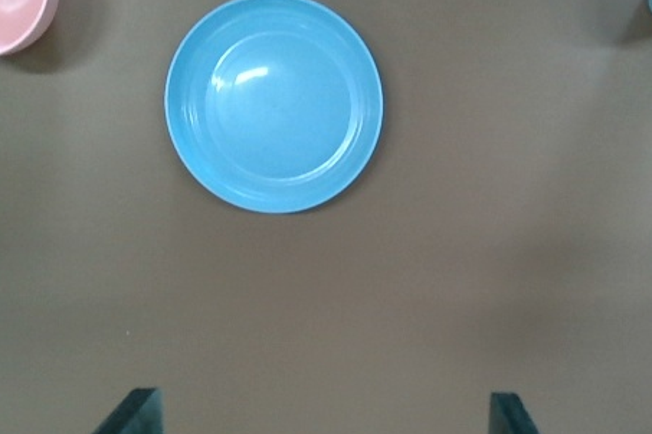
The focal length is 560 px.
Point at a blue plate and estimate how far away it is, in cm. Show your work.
Location: (272, 85)
Edges: (166, 103), (382, 103)
Size in the image = 382 - 166 = 216 px
Physical size ≈ 19.9 cm
Distance from the camera = focal length · physical size / size in the image = 560 · 19.9 / 216 = 51.6 cm
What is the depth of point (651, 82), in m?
0.54
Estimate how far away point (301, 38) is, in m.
0.52
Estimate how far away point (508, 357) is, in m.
0.57
